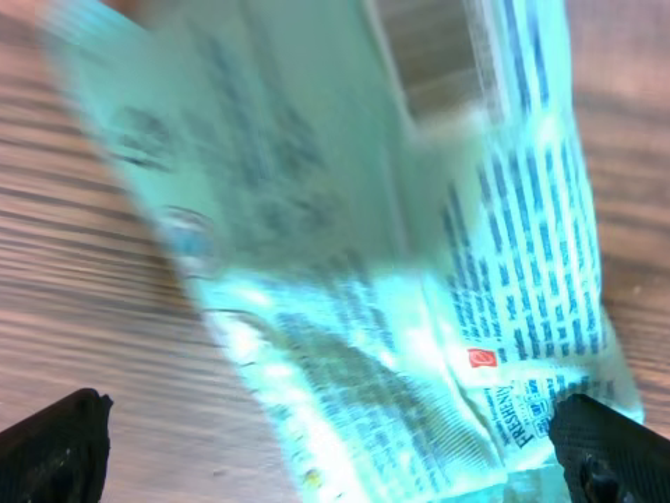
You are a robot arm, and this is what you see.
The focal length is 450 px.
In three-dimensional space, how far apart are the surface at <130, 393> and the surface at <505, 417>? Around 0.101 m
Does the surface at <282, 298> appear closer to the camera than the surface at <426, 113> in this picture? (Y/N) N
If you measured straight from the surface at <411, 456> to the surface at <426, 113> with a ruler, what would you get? Around 0.086 m
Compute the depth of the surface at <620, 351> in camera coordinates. Around 0.108 m
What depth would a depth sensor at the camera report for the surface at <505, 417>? Around 0.107 m
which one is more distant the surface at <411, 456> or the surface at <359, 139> The surface at <411, 456>
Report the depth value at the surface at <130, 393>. Around 0.129 m
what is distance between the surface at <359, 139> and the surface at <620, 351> Around 0.081 m
